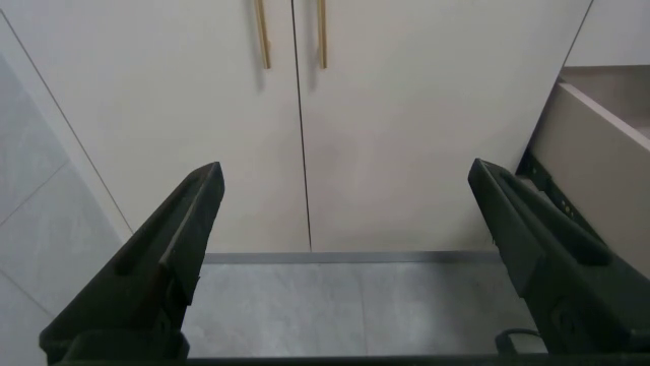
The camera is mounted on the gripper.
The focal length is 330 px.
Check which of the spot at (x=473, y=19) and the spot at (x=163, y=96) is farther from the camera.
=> the spot at (x=163, y=96)
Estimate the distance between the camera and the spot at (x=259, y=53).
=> 19.5 inches
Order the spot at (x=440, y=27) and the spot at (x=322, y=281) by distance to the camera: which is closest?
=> the spot at (x=440, y=27)
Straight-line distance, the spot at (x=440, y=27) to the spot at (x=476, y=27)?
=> 2.1 inches
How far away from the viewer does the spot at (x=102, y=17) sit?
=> 18.2 inches
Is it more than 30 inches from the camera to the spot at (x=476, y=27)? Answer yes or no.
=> no
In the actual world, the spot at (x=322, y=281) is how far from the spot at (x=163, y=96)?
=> 23.7 inches
